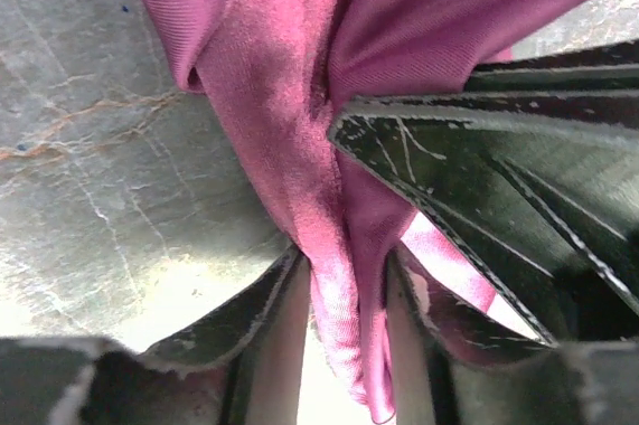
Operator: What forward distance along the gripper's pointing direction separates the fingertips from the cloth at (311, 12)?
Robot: Depth-wise, along the approach, the cloth at (311, 12) lies in front of the fingers by 0.5 in.
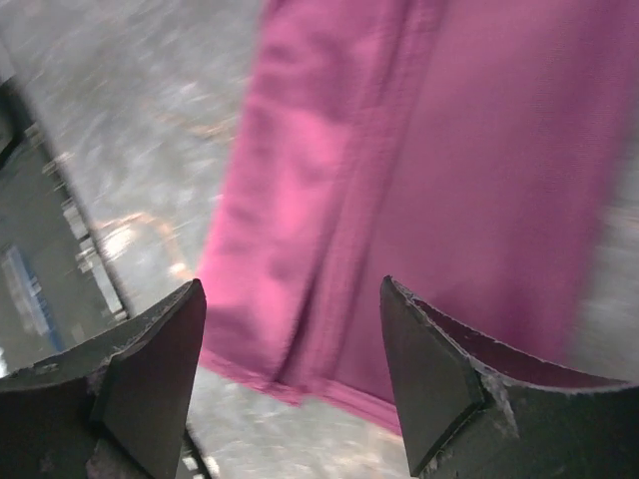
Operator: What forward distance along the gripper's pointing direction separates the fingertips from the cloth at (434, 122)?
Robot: Depth-wise, along the approach, the cloth at (434, 122) lies in front of the fingers by 3.1 in.
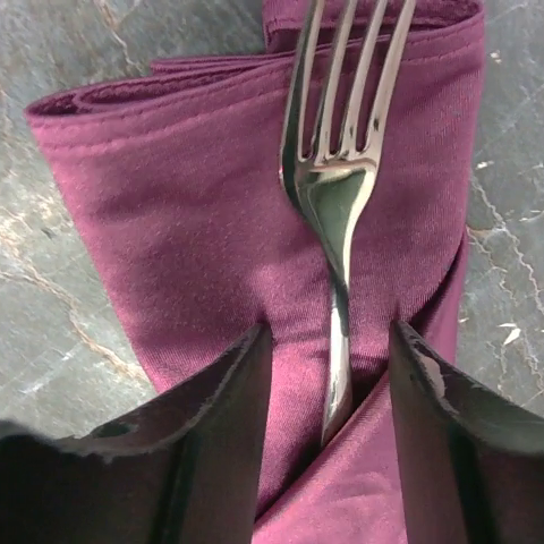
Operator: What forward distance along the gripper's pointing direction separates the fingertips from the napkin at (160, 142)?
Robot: Depth-wise, along the approach, the napkin at (160, 142) lies in front of the fingers by 0.3 in.
